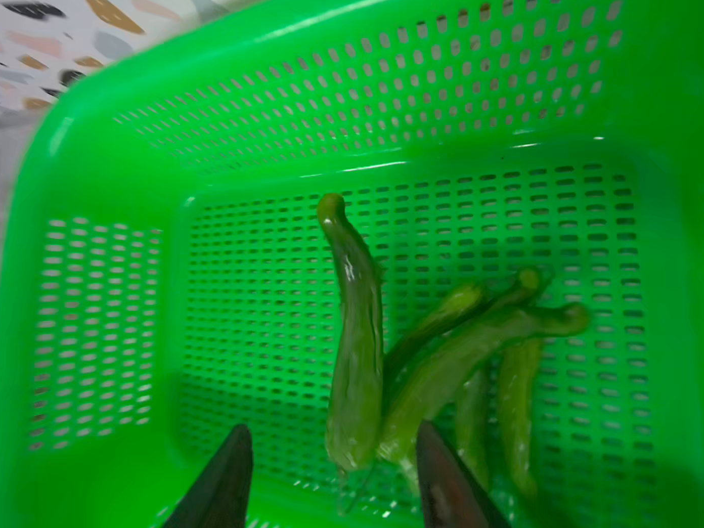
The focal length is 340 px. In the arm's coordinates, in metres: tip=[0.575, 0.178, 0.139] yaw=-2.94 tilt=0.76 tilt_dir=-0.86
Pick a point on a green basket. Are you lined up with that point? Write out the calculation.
Green basket: pixel (556, 107)
Where the gripper would land if lowered vertically: (396, 395)
Gap right in the picture ≈ 0.073 m
Gap up in the picture ≈ 0.122 m
Picture right, in the arm's axes = (cos(yaw), sin(yaw)) = (cos(-2.94), sin(-2.94)) = (-0.980, -0.200)
Picture up, in the arm's axes = (-sin(yaw), cos(yaw)) = (0.200, -0.980)
Move = gap right · picture right + gap up · picture up = 0.073 · (-0.980, -0.200) + 0.122 · (0.200, -0.980) = (-0.047, -0.134) m
Goal = tip + move = (0.575, 0.178) + (-0.047, -0.134) = (0.528, 0.044) m
Distance to move = √((-0.047)² + (-0.134)²) = 0.142 m
Lined up (within 0.02 m)? 0.142 ≥ 0.02, so no
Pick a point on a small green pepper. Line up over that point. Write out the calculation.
Small green pepper: pixel (522, 356)
Where the gripper would land if lowered vertically: (396, 395)
Gap right in the picture ≈ 0.051 m
Gap up in the picture ≈ 0.017 m
Picture right, in the arm's axes = (cos(yaw), sin(yaw)) = (cos(-2.94), sin(-2.94)) = (-0.980, -0.200)
Picture up, in the arm's axes = (-sin(yaw), cos(yaw)) = (0.200, -0.980)
Move = gap right · picture right + gap up · picture up = 0.051 · (-0.980, -0.200) + 0.017 · (0.200, -0.980) = (-0.047, -0.027) m
Goal = tip + move = (0.575, 0.178) + (-0.047, -0.027) = (0.528, 0.151) m
Distance to move = √((-0.047)² + (-0.027)²) = 0.054 m
Lined up before moving (within 0.02 m)? 0.054 ≥ 0.02, so no
